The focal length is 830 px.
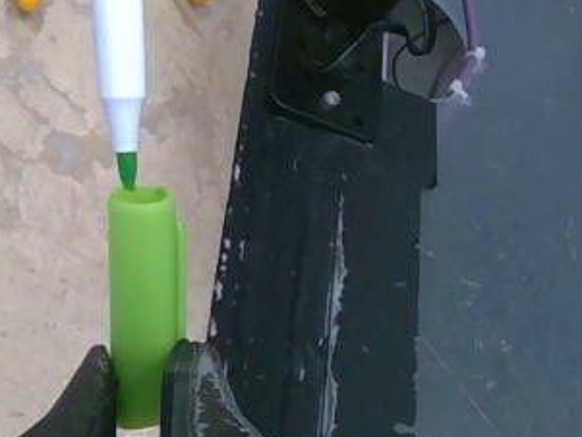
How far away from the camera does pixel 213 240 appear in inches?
16.19

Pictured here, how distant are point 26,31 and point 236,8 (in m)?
0.13

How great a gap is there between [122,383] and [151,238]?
0.03 meters

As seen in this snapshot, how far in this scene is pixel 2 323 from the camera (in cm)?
34.1

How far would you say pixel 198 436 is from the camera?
9.8 centimetres

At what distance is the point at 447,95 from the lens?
1.757 feet

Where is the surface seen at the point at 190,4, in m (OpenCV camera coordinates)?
(-0.058, -0.122, 0.473)

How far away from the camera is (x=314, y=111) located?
18.41 inches

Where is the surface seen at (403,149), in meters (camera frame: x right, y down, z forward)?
(0.064, -0.040, 0.493)

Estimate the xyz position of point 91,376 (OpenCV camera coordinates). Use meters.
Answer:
(-0.029, 0.023, 0.119)

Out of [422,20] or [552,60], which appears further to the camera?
[552,60]

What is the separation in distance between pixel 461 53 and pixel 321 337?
0.24m

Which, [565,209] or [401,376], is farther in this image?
[565,209]

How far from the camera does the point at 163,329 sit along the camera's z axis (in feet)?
0.45

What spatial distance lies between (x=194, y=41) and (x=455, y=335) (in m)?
0.21

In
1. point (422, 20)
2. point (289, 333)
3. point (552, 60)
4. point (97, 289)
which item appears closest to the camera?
point (97, 289)

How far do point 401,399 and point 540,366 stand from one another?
3.90 inches

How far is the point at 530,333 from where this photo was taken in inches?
18.85

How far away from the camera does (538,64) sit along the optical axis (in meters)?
0.60

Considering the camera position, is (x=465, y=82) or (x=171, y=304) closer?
(x=171, y=304)

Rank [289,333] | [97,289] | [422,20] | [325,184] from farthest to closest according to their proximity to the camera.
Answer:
[422,20], [325,184], [289,333], [97,289]

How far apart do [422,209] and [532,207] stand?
86 mm

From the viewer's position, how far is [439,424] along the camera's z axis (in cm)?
42.2
